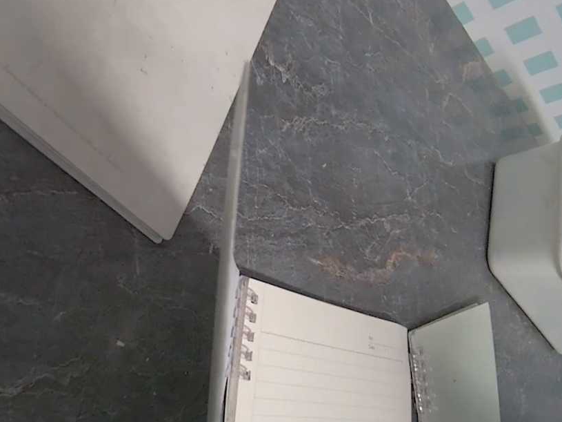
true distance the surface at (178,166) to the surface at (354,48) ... 21.3 centimetres
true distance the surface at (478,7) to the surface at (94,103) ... 52.4 centimetres
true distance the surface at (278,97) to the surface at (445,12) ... 31.0 centimetres
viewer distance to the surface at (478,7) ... 59.4 centimetres
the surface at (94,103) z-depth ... 20.2 centimetres
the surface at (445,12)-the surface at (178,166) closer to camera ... the surface at (178,166)
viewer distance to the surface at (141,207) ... 21.5 centimetres
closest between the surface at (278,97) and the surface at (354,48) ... the surface at (278,97)
